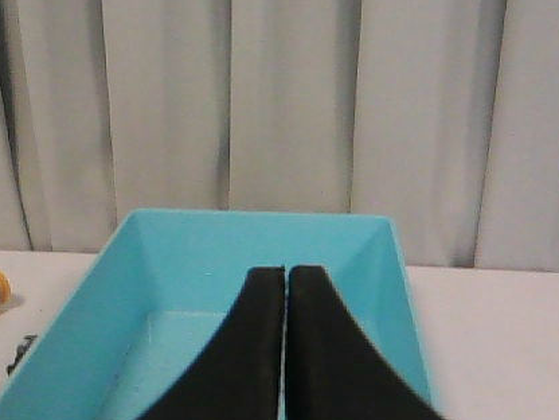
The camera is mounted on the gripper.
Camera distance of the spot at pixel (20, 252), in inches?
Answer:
About 29.6 in
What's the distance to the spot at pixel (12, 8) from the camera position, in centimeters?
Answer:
About 64.3 cm
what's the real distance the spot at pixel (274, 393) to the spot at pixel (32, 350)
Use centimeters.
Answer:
About 36.1 cm
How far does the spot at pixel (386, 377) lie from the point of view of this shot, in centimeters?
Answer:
About 8.1 cm
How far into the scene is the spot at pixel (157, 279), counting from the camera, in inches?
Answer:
About 24.2 in
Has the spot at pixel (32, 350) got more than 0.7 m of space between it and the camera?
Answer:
No
